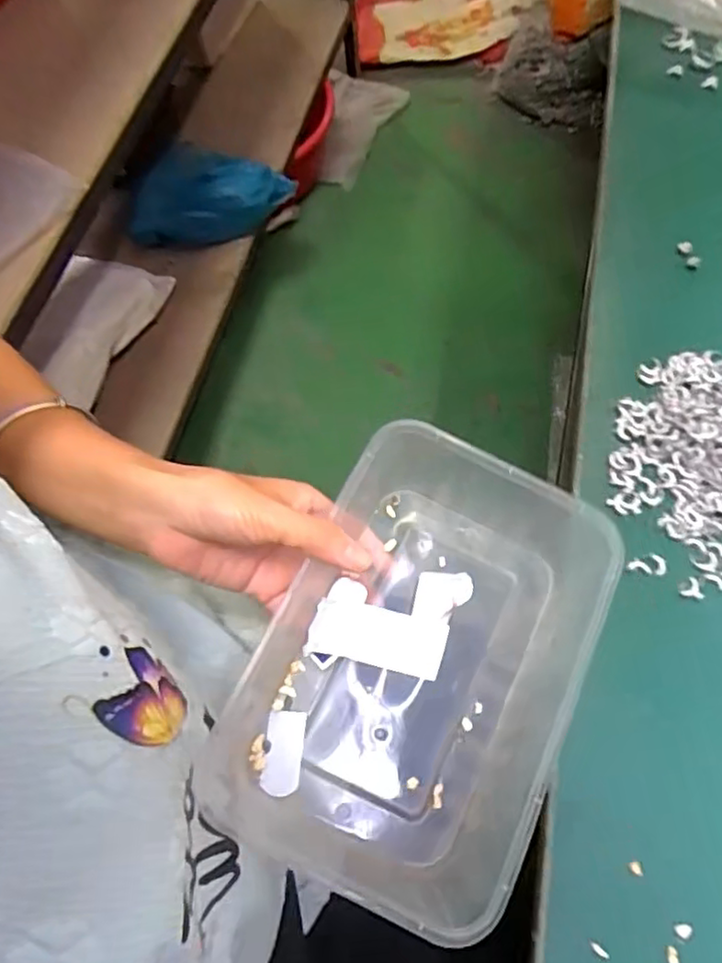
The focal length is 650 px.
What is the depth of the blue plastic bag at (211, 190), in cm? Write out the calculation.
Endpoints: (133, 197), (293, 196)
Physical span ~ 29.8 cm
Span in pixels = sqrt((293 - 133)**2 + (197 - 196)**2) = 160 px
Depth = focal length * physical span / span in pixels = 650 * 29.8 / 160 = 121.1 cm
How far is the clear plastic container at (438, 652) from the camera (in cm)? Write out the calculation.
Endpoints: (536, 476), (329, 892)
Physical span ~ 24.1 cm
Span in pixels = sqrt((536 - 329)**2 + (892 - 476)**2) = 465 px
Depth = focal length * physical span / span in pixels = 650 * 24.1 / 465 = 33.7 cm
